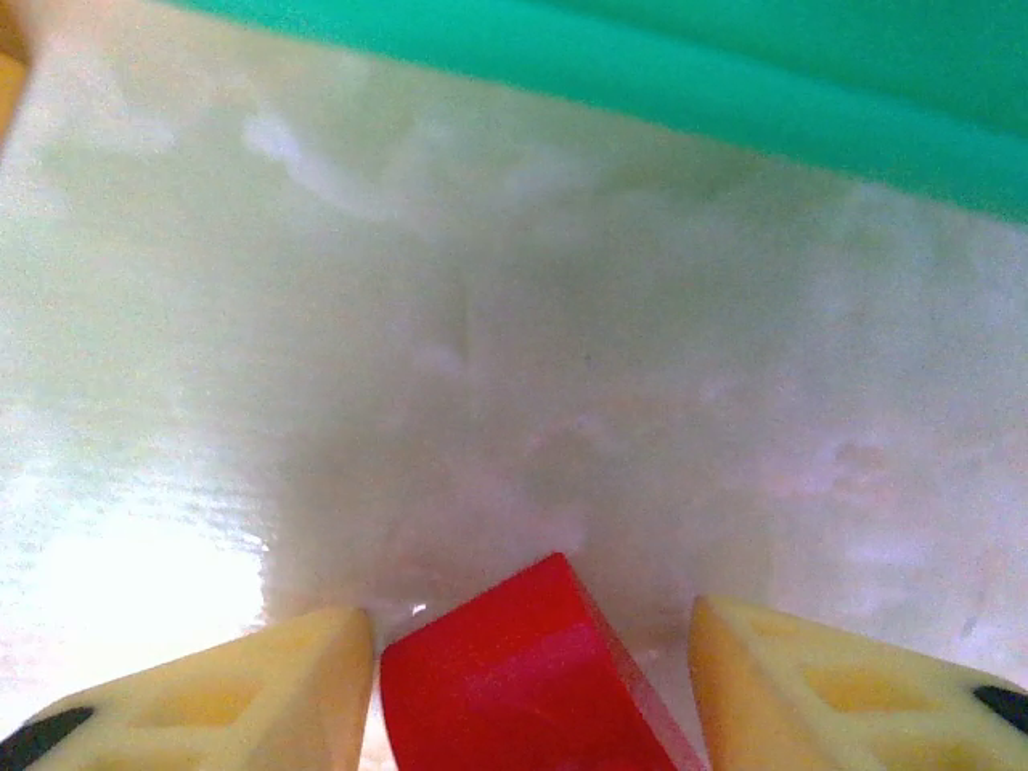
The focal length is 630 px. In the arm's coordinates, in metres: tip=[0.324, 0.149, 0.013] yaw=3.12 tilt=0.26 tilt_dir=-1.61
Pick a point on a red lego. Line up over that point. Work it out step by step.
Red lego: pixel (514, 673)
Where the gripper would land: (530, 631)
Offset right in the picture ~ -0.002 m
Offset up in the picture ~ 0.006 m, ignoring height (the point only appears below the landing spot because of the viewpoint)
Picture right, in the arm's axes = (cos(yaw), sin(yaw)) = (cos(3.12), sin(3.12)) = (-1.000, 0.022)
Picture up, in the arm's axes = (-sin(yaw), cos(yaw)) = (-0.022, -1.000)
Move = offset right * picture right + offset up * picture up = -0.002 * (-1.000, 0.022) + 0.006 * (-0.022, -1.000) = (0.002, -0.006) m
Target = tip + move = (0.324, 0.149) + (0.002, -0.006) = (0.326, 0.143) m
Distance to move = sqrt(0.002**2 + (-0.006)**2) = 0.006 m
Lined up before the move (within 0.02 m)? 0.006 < 0.02, so yes
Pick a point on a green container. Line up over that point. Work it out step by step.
Green container: pixel (673, 73)
Where the gripper would land: (530, 631)
Offset right in the picture ~ 0.013 m
Offset up in the picture ~ 0.067 m
Picture right, in the arm's axes = (cos(yaw), sin(yaw)) = (cos(3.12), sin(3.12)) = (-1.000, 0.022)
Picture up, in the arm's axes = (-sin(yaw), cos(yaw)) = (-0.022, -1.000)
Move = offset right * picture right + offset up * picture up = 0.013 * (-1.000, 0.022) + 0.067 * (-0.022, -1.000) = (-0.014, -0.067) m
Target = tip + move = (0.324, 0.149) + (-0.014, -0.067) = (0.310, 0.082) m
Distance to move = sqrt((-0.014)**2 + (-0.067)**2) = 0.068 m
Lined up before the move (within 0.02 m)? 0.068 >= 0.02, so no
